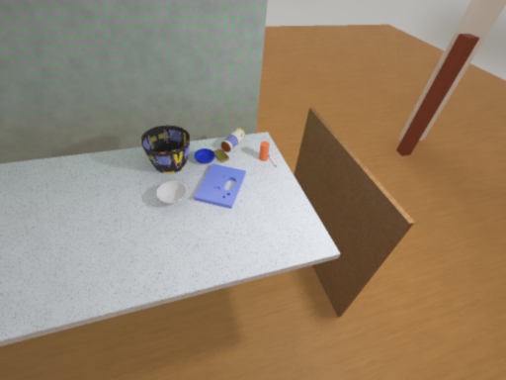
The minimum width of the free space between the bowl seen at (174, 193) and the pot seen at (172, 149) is 7.1 cm.
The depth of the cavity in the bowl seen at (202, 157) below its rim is 2.1 cm.
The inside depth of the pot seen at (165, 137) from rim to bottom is 12.2 cm.
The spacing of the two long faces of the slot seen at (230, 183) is 3.7 cm.
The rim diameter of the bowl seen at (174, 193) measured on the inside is 10.0 cm.
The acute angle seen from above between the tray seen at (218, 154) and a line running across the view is 55 deg.
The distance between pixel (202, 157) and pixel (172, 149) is 13.2 cm.
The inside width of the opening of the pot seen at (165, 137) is 17.6 cm.
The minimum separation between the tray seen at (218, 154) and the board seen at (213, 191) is 3.4 cm.
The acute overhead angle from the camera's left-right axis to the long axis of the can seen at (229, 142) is 62 deg.
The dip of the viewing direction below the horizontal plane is 45 deg.
